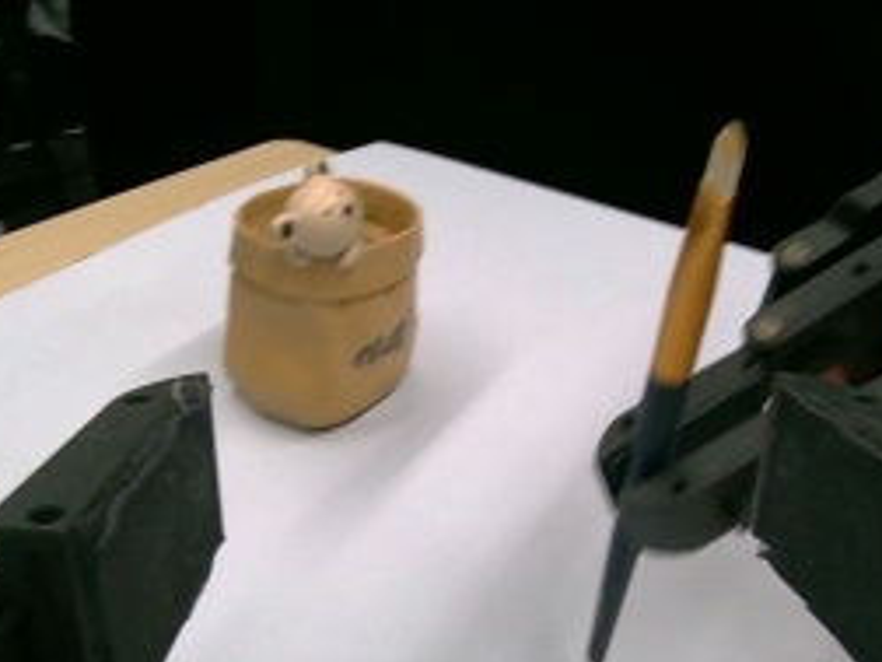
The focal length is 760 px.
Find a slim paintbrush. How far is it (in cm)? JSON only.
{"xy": [698, 267], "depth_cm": 13.3}
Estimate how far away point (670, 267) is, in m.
0.464
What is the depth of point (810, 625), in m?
0.258
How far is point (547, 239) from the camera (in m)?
0.478
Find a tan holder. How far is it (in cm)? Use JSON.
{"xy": [320, 323], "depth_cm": 28.3}
